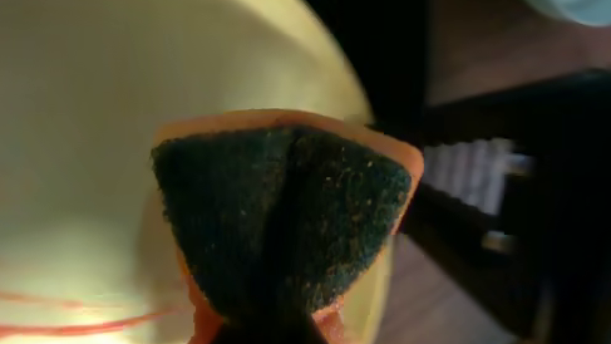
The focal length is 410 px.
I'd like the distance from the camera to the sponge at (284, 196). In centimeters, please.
Maybe 7.4 cm.
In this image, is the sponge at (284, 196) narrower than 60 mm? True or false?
true
